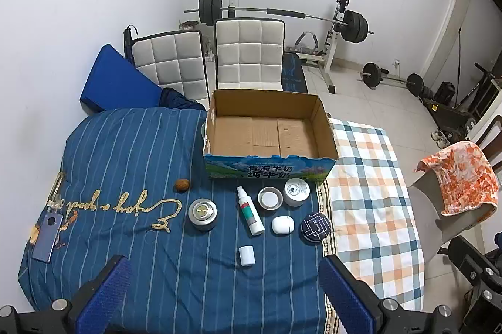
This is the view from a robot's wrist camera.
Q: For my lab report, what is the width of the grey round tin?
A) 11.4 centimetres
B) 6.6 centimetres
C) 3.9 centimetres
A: B
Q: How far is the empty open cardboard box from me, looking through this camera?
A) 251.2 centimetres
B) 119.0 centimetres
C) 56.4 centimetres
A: C
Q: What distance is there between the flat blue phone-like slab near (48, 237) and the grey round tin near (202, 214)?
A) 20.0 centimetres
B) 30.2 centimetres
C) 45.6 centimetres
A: C
